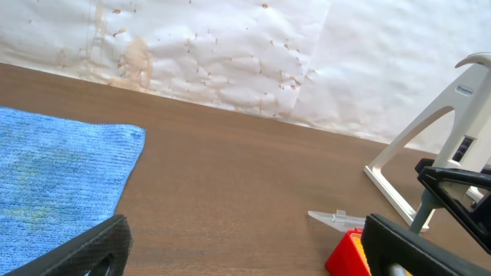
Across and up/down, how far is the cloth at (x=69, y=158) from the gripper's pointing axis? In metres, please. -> Left by 0.244 metres, then down by 0.098 metres
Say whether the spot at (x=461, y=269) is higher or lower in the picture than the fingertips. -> Lower
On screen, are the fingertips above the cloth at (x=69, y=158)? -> No
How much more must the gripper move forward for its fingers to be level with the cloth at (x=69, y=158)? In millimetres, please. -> 200 millimetres
